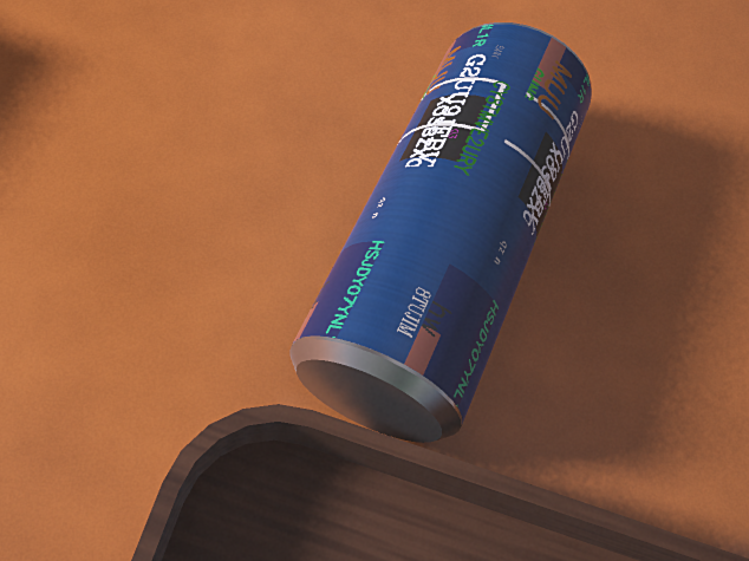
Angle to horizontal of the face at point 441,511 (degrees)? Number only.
0
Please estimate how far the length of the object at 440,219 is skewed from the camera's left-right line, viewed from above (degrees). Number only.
66
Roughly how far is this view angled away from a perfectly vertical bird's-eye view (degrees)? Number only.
26
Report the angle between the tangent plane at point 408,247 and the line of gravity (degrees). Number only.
72
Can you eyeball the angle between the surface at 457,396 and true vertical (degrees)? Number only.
39
